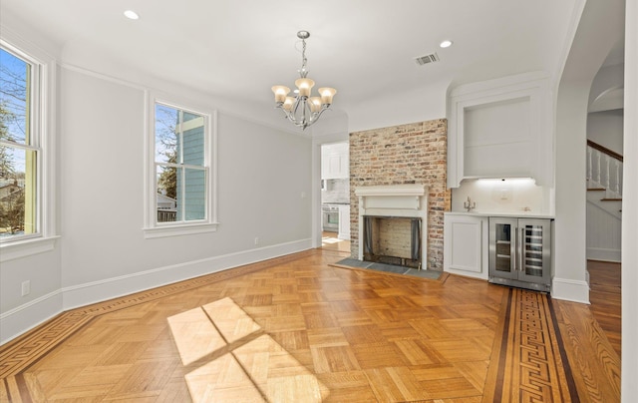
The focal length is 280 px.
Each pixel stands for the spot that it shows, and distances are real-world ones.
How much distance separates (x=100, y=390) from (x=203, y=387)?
64cm

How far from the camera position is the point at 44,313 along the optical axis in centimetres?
273

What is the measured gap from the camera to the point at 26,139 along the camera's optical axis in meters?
2.69

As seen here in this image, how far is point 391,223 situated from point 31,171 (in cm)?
467

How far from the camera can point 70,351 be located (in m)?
2.21

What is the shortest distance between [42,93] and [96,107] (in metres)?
0.48

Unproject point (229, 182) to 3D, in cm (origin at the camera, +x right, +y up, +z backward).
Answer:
(-148, 32, -471)

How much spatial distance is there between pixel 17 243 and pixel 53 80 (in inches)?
63.5

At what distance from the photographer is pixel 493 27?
285cm

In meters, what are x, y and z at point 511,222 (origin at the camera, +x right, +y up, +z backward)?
(2.49, -0.28, -3.68)

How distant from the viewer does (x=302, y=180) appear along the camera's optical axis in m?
6.18

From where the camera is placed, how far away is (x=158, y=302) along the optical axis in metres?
3.20

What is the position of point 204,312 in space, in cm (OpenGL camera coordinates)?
(-117, -114, -292)

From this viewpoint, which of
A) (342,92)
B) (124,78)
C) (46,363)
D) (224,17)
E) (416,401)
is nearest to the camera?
(416,401)

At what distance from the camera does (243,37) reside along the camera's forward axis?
2955 mm

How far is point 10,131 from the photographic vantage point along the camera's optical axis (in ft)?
8.34

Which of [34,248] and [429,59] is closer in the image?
[34,248]

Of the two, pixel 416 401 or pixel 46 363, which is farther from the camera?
pixel 46 363

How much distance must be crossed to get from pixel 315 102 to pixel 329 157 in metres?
5.69

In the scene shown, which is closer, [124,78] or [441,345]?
[441,345]

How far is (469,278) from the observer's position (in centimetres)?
408

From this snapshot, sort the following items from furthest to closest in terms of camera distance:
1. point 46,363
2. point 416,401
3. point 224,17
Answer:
point 224,17 → point 46,363 → point 416,401

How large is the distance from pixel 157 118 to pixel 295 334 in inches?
131
